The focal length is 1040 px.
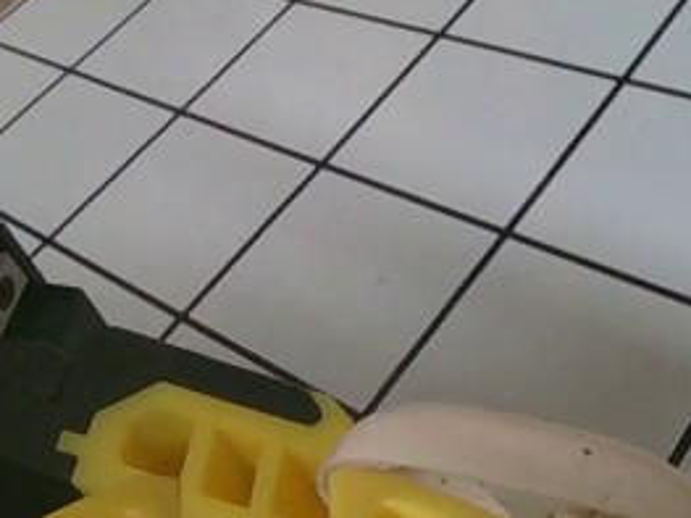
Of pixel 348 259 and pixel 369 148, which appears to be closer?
pixel 348 259

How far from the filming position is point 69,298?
0.633 ft

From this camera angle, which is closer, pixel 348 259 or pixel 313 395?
pixel 313 395

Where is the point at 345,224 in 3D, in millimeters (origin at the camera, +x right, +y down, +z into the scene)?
(-1, -16, 461)

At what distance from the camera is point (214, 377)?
0.163 meters

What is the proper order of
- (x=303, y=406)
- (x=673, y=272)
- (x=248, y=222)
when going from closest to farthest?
(x=303, y=406), (x=673, y=272), (x=248, y=222)

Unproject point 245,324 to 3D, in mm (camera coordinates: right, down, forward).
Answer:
(-42, 27, 438)

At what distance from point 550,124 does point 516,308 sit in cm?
10.2

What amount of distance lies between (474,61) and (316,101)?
80 millimetres

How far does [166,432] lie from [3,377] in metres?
0.027

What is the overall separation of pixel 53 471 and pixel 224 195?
0.349m

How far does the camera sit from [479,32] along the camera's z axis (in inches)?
20.60

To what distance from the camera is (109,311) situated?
46.1cm

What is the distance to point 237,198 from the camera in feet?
1.608

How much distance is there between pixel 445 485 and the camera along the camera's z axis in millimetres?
139

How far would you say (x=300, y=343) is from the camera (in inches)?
16.71

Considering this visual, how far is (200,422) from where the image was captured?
0.158 meters

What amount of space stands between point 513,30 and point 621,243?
14.8 centimetres

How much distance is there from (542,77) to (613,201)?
85 mm

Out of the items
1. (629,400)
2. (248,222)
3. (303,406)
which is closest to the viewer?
(303,406)

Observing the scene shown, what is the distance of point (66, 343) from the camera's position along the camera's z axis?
7.32 inches

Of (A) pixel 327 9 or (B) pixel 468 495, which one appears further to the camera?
(A) pixel 327 9

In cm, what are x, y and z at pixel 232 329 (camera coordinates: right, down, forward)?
(-4.8, 2.9, 43.8)
